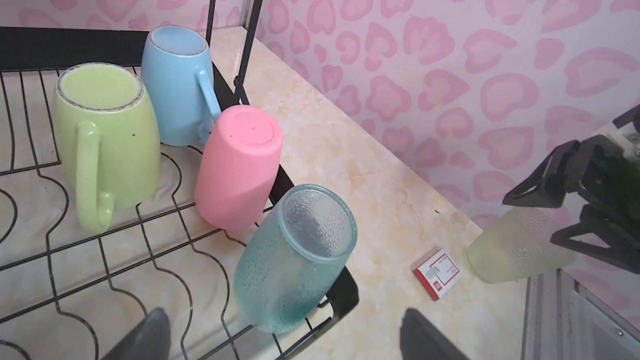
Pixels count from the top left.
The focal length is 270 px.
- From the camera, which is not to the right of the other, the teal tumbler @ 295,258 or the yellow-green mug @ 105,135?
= the yellow-green mug
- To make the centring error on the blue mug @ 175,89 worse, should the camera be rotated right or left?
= right
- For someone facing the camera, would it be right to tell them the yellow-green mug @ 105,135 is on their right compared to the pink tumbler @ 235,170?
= yes
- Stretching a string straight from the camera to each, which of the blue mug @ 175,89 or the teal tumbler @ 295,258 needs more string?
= the blue mug
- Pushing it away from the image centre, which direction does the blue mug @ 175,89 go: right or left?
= left
